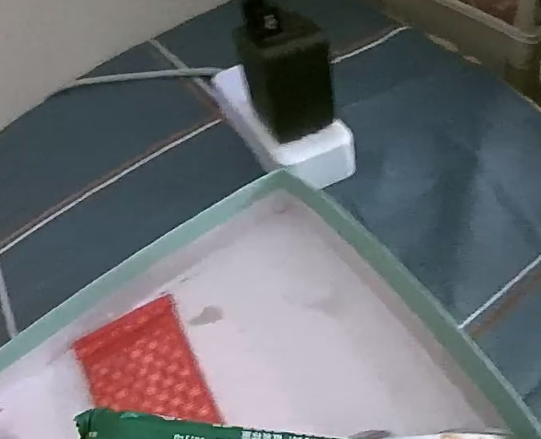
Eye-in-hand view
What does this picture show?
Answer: It shows a shallow tray with a few packets in it, next to a white power strip with a black adapter plugged in.
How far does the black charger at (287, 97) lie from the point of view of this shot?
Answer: 25.8 centimetres
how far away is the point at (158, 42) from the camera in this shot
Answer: 44.8 centimetres
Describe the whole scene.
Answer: A shallow tray with a pale inside and a green rim sits on a dark blue surface with light and brown lines. Inside the tray are a red packet and part of a green item with printing on it. Behind the tray, a black plug-in adapter stands on a white power strip with a cable, and part of a clear container shows in the top right corner.
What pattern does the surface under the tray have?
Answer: It has pale and brownish lines crossing on dark blue, like a large check.
